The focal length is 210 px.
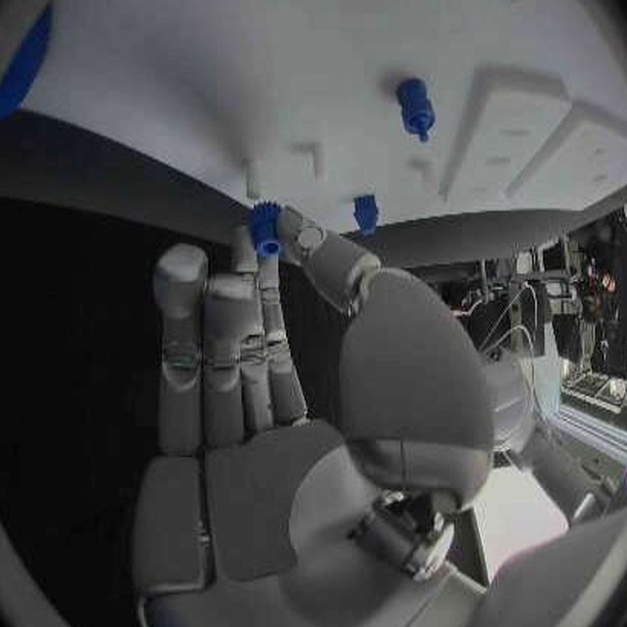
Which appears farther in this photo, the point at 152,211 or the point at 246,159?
the point at 152,211

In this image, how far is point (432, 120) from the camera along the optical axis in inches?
2.41

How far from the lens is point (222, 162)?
102 millimetres

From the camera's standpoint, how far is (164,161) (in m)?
0.086

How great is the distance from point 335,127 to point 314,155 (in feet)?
0.062

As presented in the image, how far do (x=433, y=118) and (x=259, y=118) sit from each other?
3.03 inches

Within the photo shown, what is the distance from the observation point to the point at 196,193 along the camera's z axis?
0.442ft

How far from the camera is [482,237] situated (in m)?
0.284

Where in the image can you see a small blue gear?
(265, 225)

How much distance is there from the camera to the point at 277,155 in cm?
10.5

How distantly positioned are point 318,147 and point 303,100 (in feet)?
0.103

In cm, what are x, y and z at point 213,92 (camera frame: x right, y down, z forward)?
(-4.0, -7.1, 5.8)

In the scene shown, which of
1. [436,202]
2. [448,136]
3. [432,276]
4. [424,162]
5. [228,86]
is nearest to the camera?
[228,86]

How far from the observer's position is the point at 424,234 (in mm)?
282

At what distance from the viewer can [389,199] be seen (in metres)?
0.168

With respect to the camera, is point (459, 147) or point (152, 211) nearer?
point (459, 147)

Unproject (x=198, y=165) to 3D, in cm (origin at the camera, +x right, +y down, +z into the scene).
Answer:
(-6.9, -7.0, 9.8)

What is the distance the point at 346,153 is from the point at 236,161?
6.6 cm
